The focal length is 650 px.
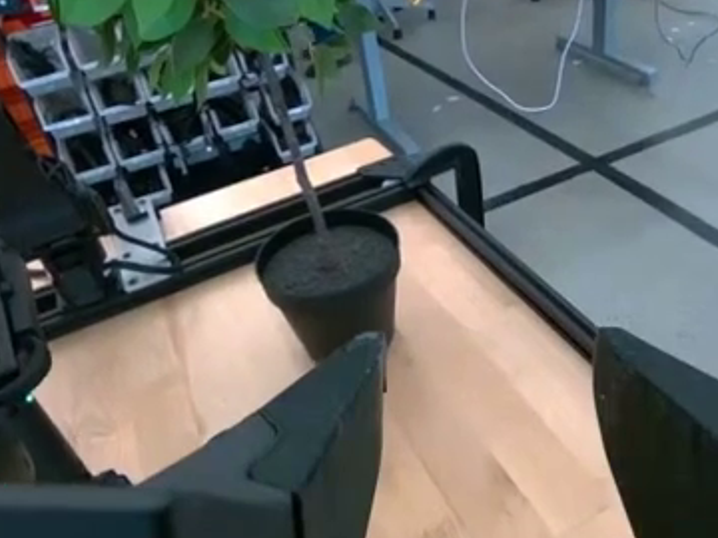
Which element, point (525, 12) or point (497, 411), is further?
point (525, 12)

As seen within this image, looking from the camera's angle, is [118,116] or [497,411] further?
[118,116]

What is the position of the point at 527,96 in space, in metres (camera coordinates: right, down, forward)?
(0.757, -0.772, 2.803)

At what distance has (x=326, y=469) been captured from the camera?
6.8 cm

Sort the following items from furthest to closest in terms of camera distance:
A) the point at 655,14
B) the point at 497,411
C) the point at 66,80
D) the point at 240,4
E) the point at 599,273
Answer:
1. the point at 655,14
2. the point at 66,80
3. the point at 599,273
4. the point at 497,411
5. the point at 240,4

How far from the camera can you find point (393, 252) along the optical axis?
1.743ft

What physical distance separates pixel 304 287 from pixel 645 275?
1.53 metres

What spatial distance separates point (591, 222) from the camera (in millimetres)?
2017

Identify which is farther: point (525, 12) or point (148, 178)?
point (525, 12)

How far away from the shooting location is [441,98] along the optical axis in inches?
117.89

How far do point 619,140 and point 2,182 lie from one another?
229.7 centimetres

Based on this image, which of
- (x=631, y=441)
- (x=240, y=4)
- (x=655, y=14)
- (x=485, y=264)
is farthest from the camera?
(x=655, y=14)

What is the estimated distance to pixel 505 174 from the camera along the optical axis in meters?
2.35

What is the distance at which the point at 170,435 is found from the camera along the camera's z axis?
1.781 feet

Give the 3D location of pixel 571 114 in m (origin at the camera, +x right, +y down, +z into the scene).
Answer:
(0.900, -0.653, 2.631)

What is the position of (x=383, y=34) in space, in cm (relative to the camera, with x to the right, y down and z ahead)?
(15.5, -140.4, 381.5)

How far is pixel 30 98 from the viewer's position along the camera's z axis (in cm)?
212.3

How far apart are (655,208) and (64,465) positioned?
2.04 meters

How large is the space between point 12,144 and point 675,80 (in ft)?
9.34

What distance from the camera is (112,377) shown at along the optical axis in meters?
0.61

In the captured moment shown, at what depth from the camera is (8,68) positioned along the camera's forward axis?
2.08 m

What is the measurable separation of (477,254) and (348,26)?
29.6cm

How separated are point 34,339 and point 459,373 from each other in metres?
0.34
